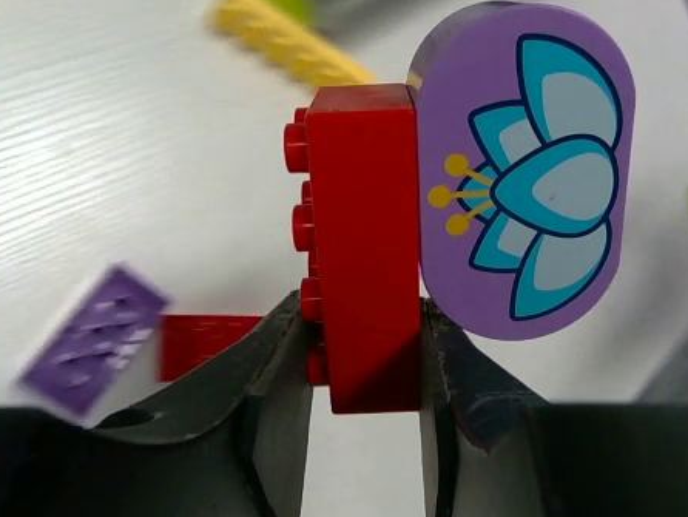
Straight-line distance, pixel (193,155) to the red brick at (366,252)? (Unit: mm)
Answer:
233 mm
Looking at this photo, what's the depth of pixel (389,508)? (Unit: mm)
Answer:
365 mm
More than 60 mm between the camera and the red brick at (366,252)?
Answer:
yes
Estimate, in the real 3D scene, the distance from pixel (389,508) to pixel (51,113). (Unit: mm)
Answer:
283 mm
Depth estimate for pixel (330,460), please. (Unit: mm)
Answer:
349 mm
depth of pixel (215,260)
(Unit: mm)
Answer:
327 mm
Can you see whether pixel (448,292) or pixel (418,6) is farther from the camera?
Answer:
pixel (418,6)
